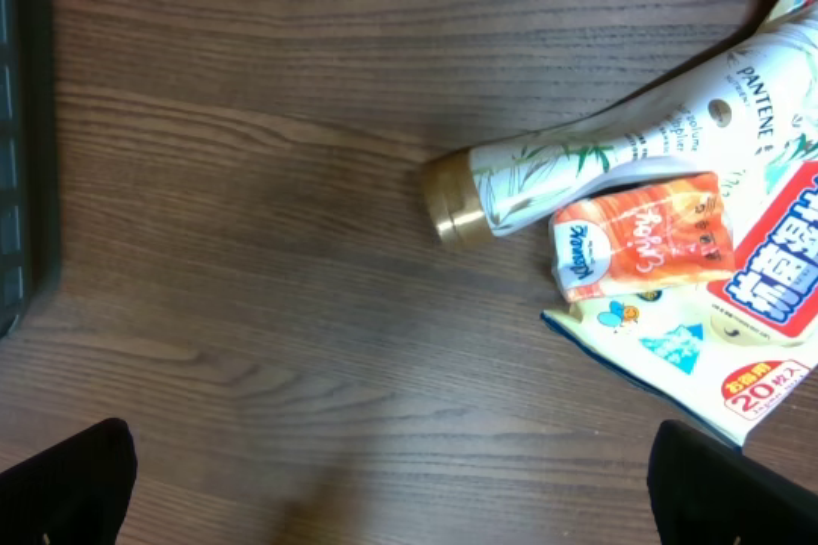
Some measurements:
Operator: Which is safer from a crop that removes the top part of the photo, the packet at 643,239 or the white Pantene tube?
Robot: the packet
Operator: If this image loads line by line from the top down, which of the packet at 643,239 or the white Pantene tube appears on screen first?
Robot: the white Pantene tube
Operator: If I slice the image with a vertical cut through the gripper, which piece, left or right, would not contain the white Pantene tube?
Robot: left
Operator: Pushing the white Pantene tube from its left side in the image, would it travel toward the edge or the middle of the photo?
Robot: the edge
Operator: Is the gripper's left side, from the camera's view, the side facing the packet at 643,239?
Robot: no
